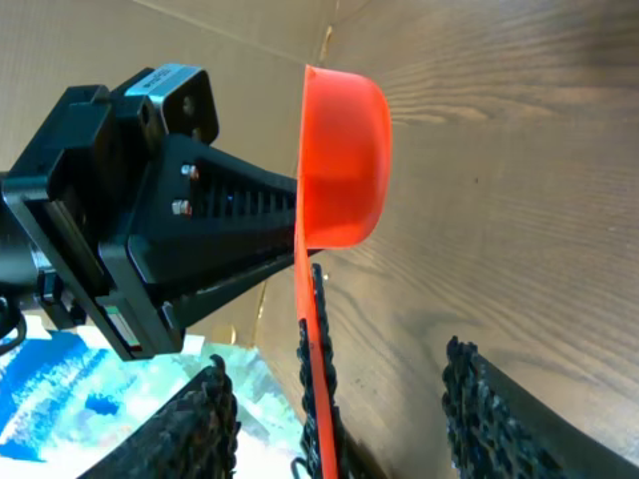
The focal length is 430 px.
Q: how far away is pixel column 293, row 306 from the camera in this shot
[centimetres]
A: approx. 75.6 cm
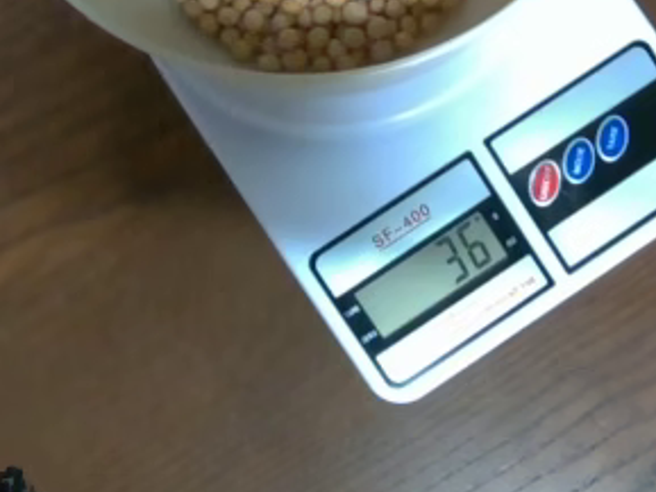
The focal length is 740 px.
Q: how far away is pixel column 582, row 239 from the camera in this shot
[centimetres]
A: approx. 25.1 cm
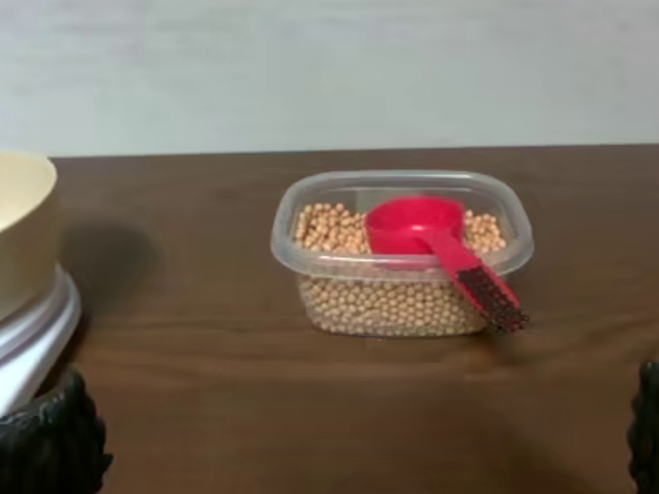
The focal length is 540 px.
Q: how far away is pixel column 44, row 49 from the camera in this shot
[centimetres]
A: approx. 56.2 cm
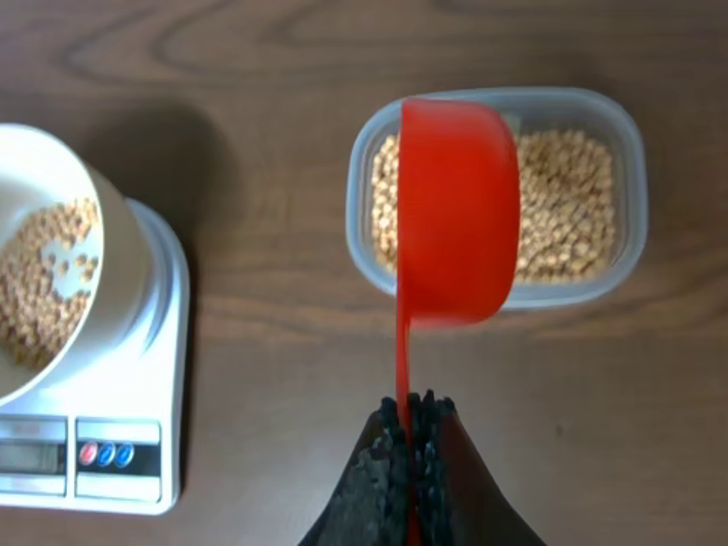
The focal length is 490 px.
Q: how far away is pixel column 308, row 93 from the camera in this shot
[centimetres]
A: approx. 38.1 cm
